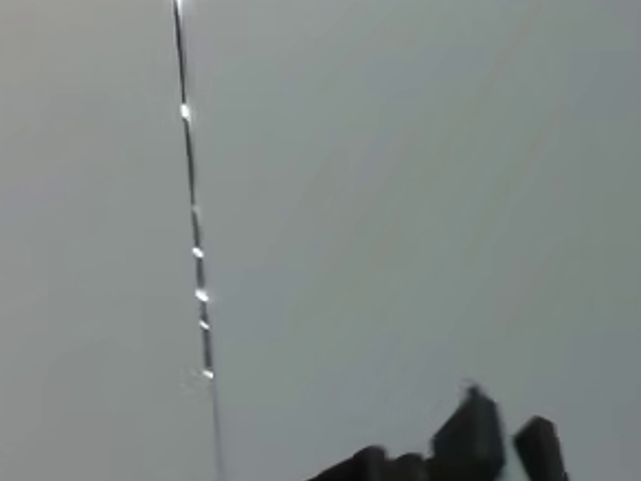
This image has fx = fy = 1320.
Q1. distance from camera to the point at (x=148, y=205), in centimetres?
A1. 83.1 centimetres

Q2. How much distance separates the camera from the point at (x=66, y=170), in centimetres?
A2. 82.3 centimetres

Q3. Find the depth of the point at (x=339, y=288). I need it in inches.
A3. 33.7 inches

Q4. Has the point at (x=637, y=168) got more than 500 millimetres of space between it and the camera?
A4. yes

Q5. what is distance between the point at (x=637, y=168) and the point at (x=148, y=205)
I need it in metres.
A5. 0.339 metres

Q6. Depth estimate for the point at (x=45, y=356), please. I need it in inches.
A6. 31.5 inches

